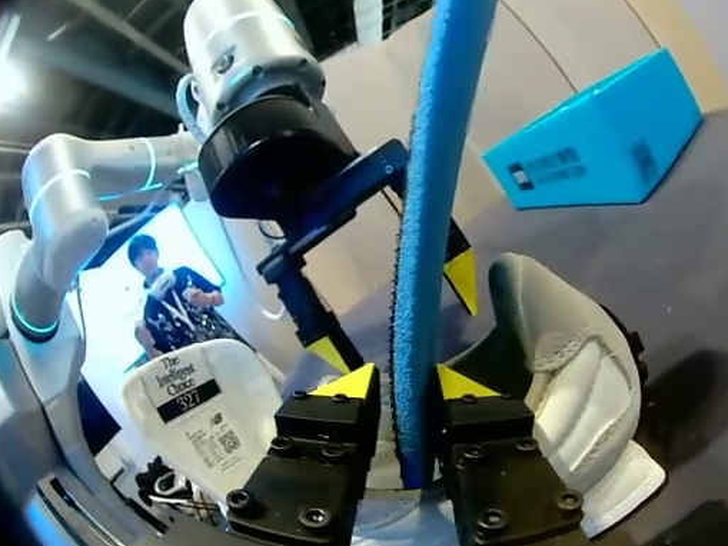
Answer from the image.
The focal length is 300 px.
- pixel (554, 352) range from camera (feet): 0.3
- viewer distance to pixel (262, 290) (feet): 6.3
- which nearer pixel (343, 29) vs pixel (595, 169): pixel (595, 169)
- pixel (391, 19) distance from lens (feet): 14.2
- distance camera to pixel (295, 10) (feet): 11.2
